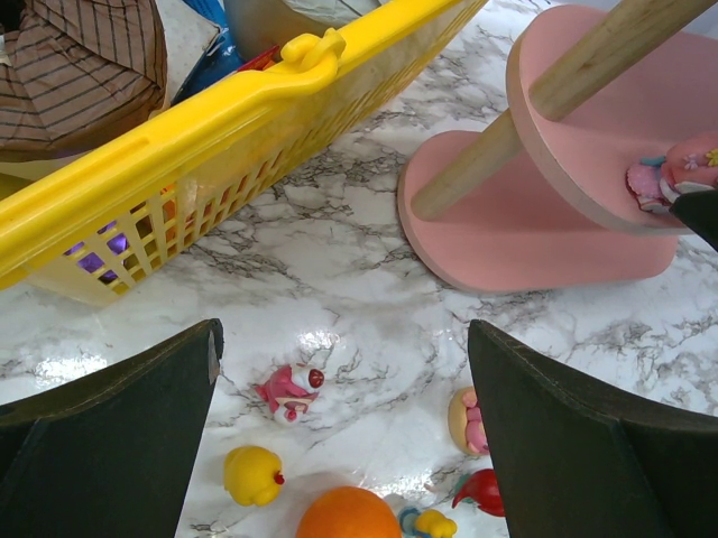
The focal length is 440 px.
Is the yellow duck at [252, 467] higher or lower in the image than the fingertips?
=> lower
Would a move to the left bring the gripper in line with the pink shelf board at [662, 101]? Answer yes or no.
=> no
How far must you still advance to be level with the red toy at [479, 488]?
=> ~15 millimeters
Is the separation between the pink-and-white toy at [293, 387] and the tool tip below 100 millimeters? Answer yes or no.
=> no
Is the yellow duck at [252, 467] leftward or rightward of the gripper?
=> left
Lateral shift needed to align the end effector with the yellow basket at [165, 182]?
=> left by 60 millimeters
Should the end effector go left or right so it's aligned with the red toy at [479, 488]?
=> right
